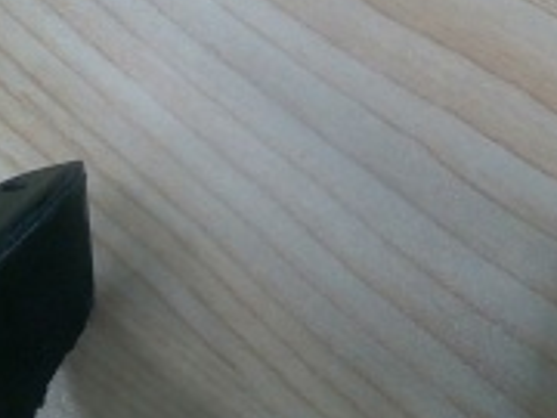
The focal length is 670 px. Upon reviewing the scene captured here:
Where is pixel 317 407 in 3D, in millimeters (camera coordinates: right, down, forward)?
(6, 30, 105)

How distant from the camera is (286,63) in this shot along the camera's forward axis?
131mm

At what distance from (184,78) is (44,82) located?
2.7cm

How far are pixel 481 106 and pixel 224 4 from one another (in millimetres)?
55

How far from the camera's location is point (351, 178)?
12.1cm

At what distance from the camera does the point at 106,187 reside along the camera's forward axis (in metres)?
0.12

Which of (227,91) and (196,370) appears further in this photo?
(227,91)

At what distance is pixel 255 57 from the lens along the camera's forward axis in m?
0.13

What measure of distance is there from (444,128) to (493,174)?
0.041ft

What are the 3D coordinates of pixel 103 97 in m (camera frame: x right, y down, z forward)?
(-0.033, -0.021, 0.128)

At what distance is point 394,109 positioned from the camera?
0.13 metres

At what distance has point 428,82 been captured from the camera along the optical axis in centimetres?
12.8

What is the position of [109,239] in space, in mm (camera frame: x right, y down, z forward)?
(-29, 5, 116)

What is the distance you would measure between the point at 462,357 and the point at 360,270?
2.1 centimetres

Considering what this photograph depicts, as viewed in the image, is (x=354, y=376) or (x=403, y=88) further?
(x=403, y=88)

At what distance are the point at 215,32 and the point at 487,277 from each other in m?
0.07

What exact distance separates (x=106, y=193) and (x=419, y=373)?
0.06 meters

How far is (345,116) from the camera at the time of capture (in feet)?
0.41

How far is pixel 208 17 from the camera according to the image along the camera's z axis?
0.14 m

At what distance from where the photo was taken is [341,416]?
0.10m
